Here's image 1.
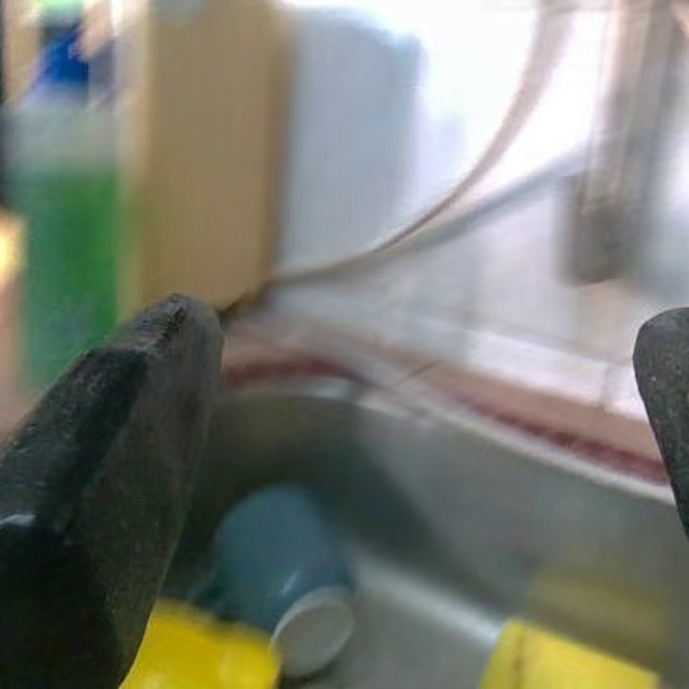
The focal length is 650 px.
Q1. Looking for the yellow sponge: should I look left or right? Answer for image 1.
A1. right

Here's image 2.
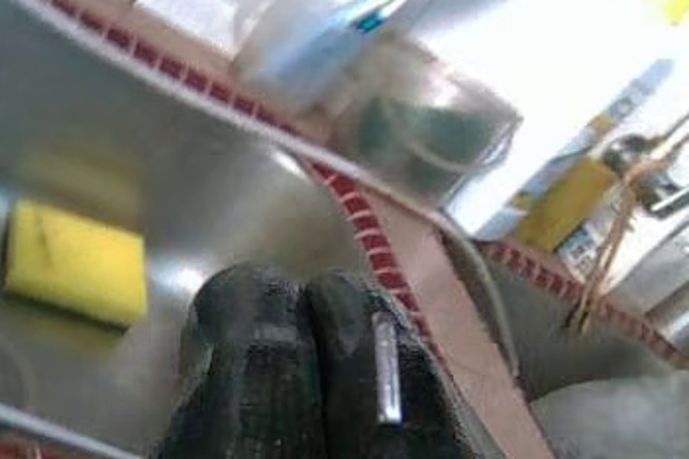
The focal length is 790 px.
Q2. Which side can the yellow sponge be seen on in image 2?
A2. left

